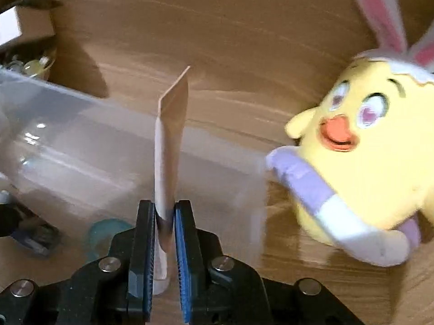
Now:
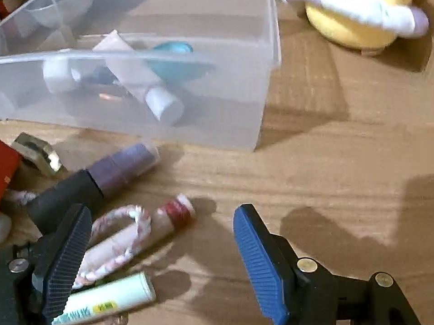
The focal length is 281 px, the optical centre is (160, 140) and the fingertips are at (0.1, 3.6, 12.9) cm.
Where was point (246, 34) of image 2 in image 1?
[214, 220]
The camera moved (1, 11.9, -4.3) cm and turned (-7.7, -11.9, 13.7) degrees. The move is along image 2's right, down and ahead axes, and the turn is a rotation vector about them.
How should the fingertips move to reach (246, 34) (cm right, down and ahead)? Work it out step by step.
In image 1: (214, 220)
Lens distortion: too large to triangulate
Estimated depth ≈ 27.3 cm
Right of the camera ≈ 9.2 cm
Down from the camera ≈ -11.3 cm
From the fingertips = (right, down, depth) - fingertips = (9.2, -11.3, 27.3) - (0.1, 3.6, 12.9) = (9.1, -14.9, 14.4) cm
Between the fingers? no
